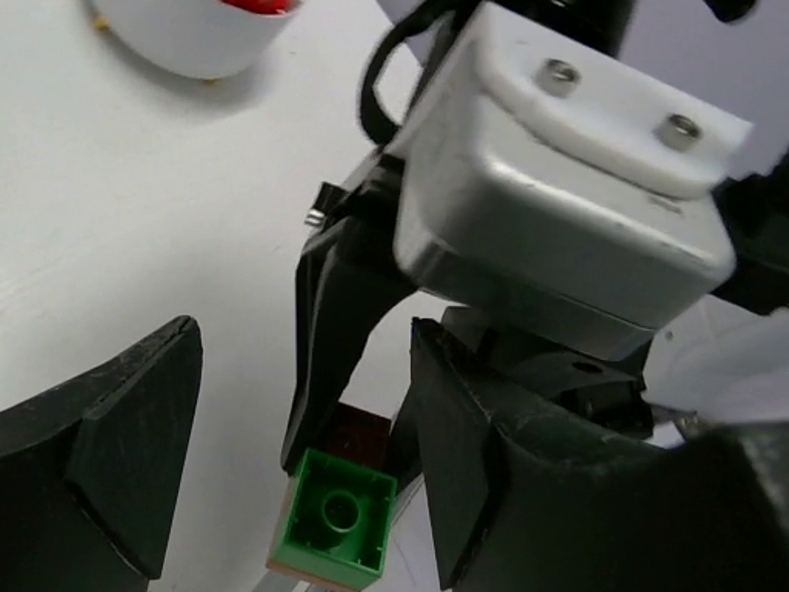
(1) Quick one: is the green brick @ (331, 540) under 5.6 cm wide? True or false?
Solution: True
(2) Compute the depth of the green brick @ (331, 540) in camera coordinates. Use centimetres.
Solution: 19.1
